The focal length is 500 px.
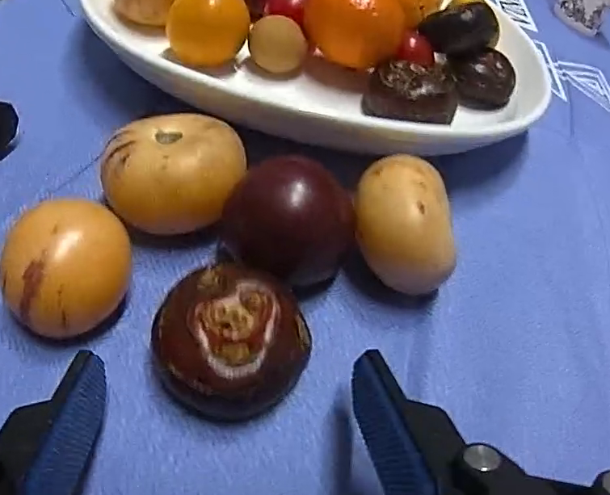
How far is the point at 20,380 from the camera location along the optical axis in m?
0.118

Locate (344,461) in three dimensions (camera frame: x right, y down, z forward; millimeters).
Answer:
(12, 58, 126)

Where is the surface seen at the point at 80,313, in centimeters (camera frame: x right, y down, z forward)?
(-5.8, 1.8, 12.0)

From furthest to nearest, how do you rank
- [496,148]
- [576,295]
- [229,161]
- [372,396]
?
[496,148] → [576,295] → [229,161] → [372,396]

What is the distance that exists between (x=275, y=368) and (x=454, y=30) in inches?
7.27

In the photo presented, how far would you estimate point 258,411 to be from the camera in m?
0.130

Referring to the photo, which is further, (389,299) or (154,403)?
(389,299)

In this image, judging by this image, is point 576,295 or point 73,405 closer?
point 73,405

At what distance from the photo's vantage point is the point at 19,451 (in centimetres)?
6.8

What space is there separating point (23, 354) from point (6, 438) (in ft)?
0.197

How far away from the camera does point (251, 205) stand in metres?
0.138

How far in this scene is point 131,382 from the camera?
127 mm

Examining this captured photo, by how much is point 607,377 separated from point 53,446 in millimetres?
183

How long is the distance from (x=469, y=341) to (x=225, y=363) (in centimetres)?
8.6

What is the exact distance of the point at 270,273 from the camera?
0.139 m

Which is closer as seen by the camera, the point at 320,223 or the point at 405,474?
the point at 405,474

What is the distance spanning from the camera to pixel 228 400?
116 millimetres

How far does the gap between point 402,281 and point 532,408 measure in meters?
0.063

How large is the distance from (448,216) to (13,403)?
0.455 feet

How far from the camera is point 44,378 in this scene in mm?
121

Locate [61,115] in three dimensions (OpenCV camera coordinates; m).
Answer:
(-0.103, -0.057, 0.188)

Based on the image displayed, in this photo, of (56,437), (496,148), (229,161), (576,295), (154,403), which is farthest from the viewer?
(496,148)

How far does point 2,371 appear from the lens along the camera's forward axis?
0.388 ft
